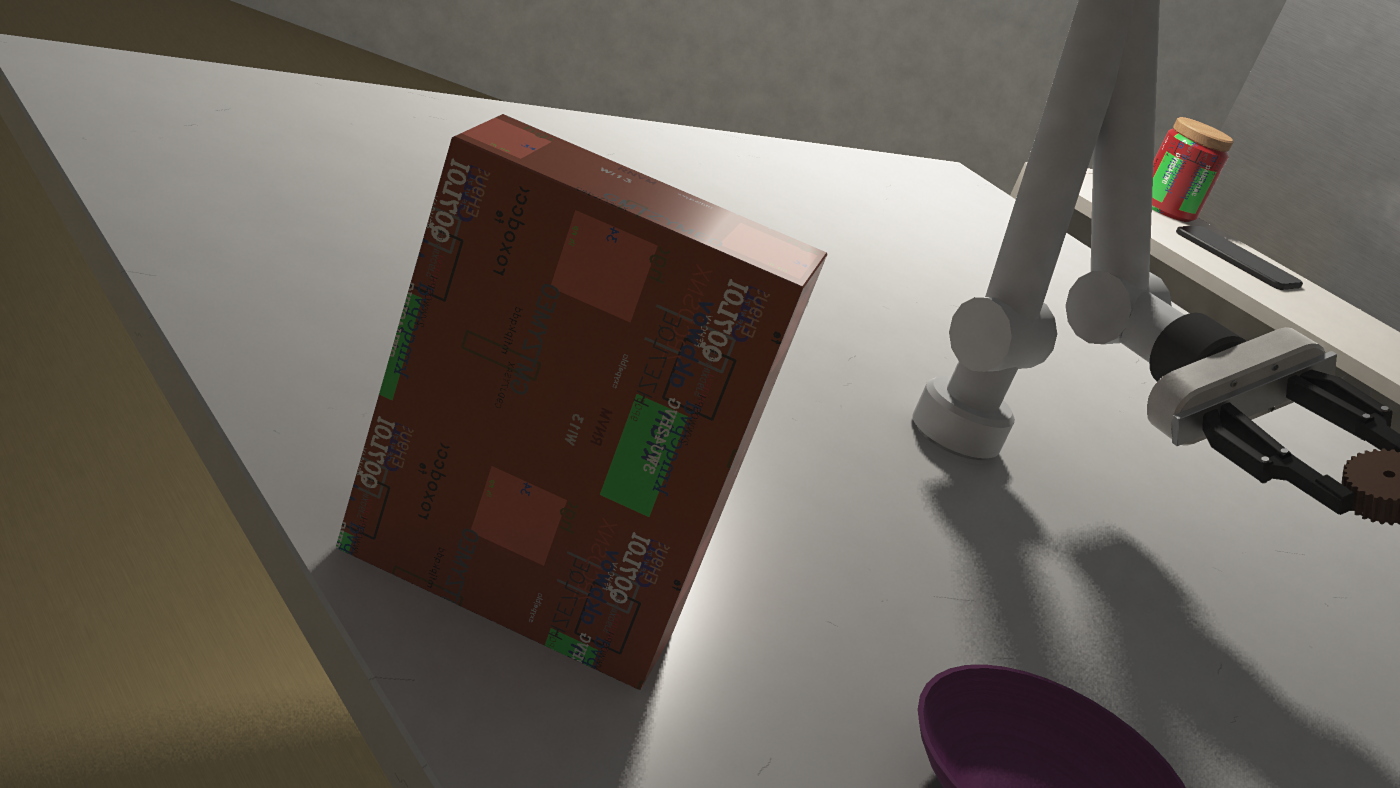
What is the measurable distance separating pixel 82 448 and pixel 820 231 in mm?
1074

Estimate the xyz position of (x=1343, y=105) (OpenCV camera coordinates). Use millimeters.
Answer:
(925, -415, 2180)

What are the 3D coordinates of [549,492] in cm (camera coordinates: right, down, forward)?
(-7.1, 4.7, 71.8)

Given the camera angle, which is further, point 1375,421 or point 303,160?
point 303,160

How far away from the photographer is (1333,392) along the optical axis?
1009mm

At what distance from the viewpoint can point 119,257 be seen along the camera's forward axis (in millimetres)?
954

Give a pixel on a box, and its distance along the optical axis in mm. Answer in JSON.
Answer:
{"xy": [571, 393], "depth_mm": 697}

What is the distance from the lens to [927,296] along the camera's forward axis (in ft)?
4.68

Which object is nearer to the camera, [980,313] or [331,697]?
[980,313]

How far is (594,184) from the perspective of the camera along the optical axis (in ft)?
2.22

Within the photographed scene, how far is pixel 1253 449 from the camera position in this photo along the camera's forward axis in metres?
0.96

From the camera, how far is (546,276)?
2.231ft

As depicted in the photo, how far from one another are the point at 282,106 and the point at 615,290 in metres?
0.72

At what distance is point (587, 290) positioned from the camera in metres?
0.68

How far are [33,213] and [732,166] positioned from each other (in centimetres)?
146.9

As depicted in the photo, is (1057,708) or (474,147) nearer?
(474,147)

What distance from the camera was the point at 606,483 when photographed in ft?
2.32
